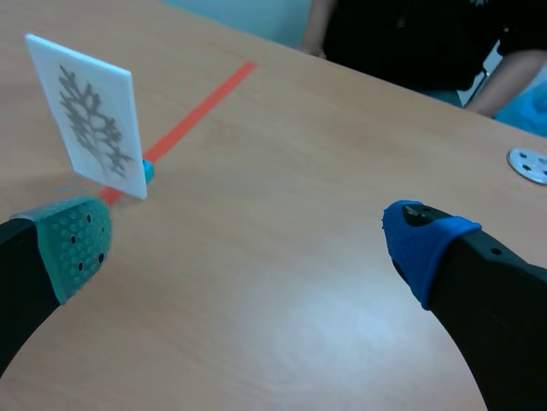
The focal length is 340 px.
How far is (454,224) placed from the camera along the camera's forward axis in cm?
8.4

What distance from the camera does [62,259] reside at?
9.1 cm

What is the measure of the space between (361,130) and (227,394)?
1.290 feet

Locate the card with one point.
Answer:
[90,120]

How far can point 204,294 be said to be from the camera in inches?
12.19

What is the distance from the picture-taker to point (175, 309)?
297 millimetres

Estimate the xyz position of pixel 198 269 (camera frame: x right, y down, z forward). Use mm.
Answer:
(-78, 64, 325)

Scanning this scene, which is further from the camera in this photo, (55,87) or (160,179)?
(160,179)

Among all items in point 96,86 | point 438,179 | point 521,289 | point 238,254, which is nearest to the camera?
point 521,289

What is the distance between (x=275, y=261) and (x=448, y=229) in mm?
268

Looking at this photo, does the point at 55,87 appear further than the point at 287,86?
No

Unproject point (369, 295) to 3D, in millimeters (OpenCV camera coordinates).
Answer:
(91, 92, 334)

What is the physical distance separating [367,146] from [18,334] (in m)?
0.46

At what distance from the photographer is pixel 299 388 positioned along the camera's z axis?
27.2 cm

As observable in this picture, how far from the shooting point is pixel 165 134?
437mm

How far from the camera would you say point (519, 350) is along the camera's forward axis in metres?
0.06

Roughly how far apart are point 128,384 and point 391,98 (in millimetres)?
553

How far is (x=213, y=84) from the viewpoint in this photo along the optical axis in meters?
0.52
